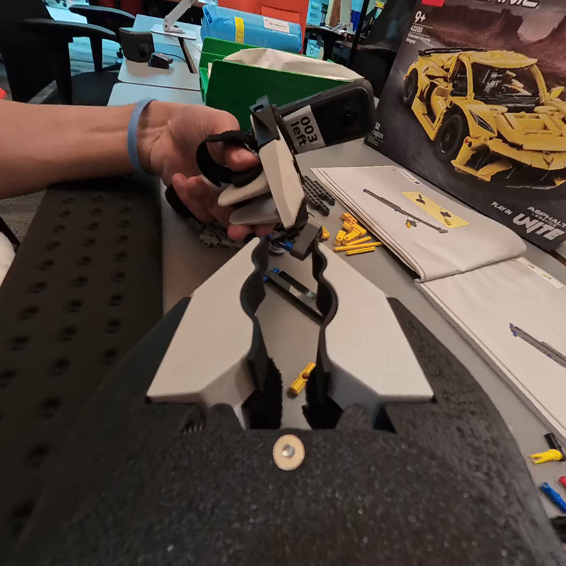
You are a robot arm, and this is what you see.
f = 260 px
Query: Tell me how much more distant point (x=348, y=64) is than point (x=154, y=135).
Result: 209.9 centimetres
Query: How far off is point (x=398, y=359) from whoever took this picture?
Result: 7.2 centimetres
Query: Roughly how much farther back than point (x=558, y=387) is point (x=141, y=26)?
Result: 83.8 centimetres
Query: What's the camera's distance to point (x=480, y=295)?
Result: 26.9 centimetres
Query: What's the depth of point (x=281, y=71) in this frame?
Result: 40.7 centimetres
